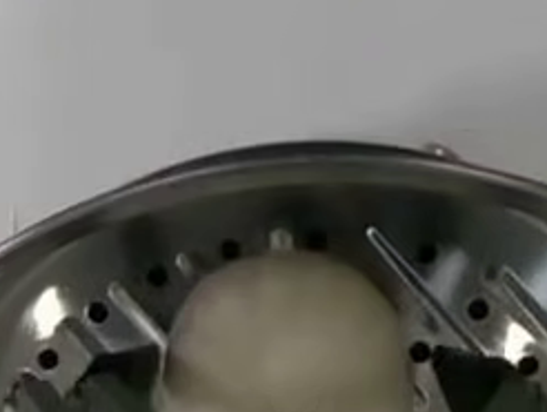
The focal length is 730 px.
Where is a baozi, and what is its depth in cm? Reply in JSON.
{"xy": [279, 344], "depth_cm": 21.6}
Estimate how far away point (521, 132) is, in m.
0.376
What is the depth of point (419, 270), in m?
0.234
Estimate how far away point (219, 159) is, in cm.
16.6
